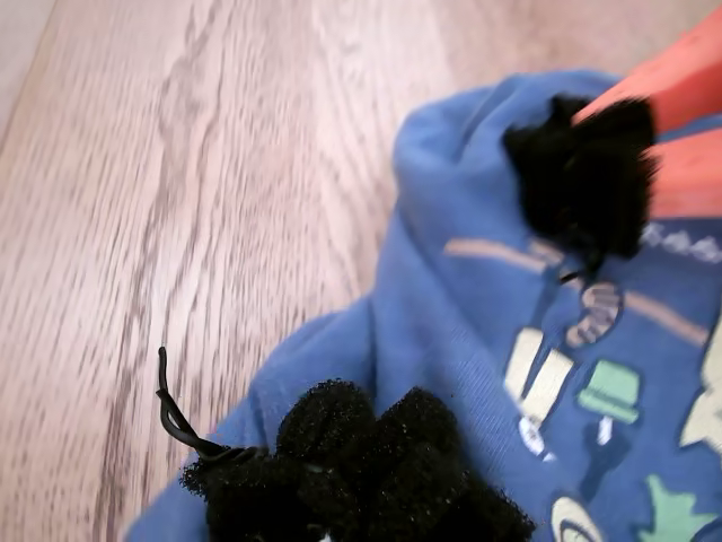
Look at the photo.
Determine whether the spot at pixel (181, 440) or the spot at pixel (565, 35) is closer to the camera.
A: the spot at pixel (565, 35) B: the spot at pixel (181, 440)
B: the spot at pixel (181, 440)

distance camera the spot at pixel (646, 46)
A: 7 centimeters B: 28 centimeters C: 14 centimeters
B: 28 centimeters

distance from camera to the spot at pixel (590, 32)?
A: 28 centimeters B: 48 centimeters C: 9 centimeters D: 16 centimeters
A: 28 centimeters

